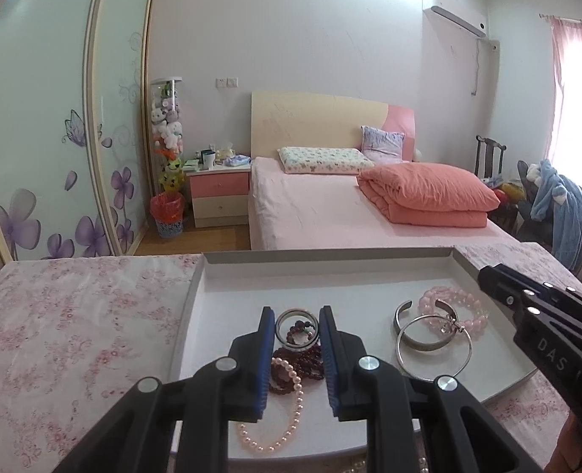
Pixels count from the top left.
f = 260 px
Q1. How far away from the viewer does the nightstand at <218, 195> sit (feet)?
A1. The depth is 6.0 feet.

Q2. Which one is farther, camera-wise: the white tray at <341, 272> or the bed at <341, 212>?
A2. My answer is the bed.

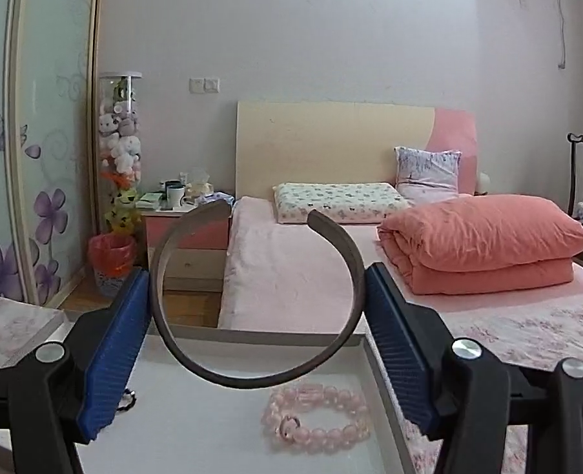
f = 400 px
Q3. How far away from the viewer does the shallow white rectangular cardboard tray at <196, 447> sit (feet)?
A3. The depth is 0.9 feet.

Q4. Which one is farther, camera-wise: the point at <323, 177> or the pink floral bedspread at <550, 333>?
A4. My answer is the point at <323, 177>.

